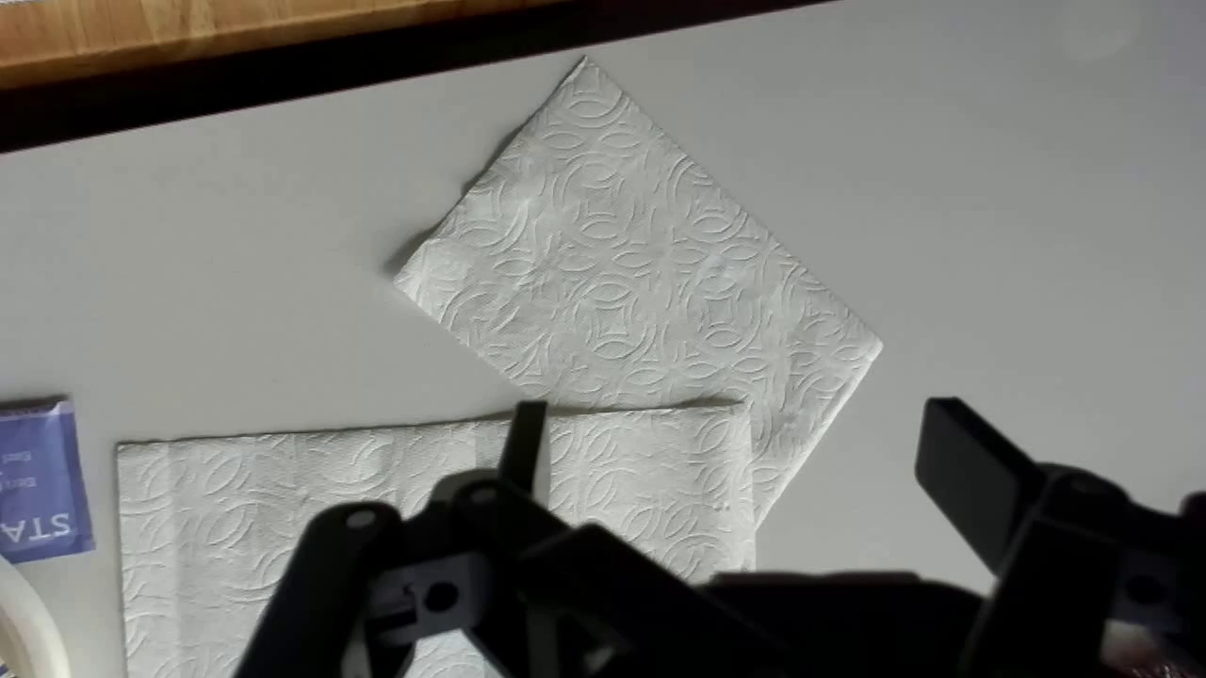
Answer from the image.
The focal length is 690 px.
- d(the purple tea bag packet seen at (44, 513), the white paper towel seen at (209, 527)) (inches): 2.9
